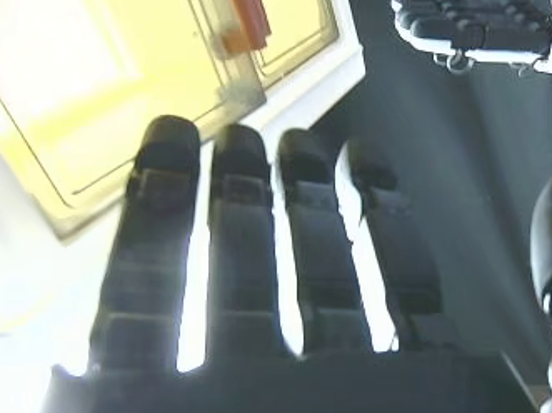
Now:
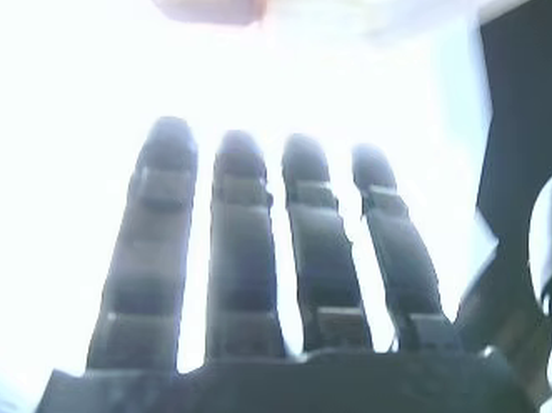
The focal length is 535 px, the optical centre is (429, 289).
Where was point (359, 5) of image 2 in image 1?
out of view
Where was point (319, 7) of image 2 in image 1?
out of view
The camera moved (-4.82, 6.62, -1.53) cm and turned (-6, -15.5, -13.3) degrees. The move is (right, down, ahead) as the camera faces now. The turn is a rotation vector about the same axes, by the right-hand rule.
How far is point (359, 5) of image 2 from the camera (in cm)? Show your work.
Match in image 1: out of view, so can't triangulate
Estimated depth: about 17.0 cm
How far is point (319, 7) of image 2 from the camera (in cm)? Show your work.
Match in image 1: out of view, so can't triangulate
Estimated depth: about 17.6 cm
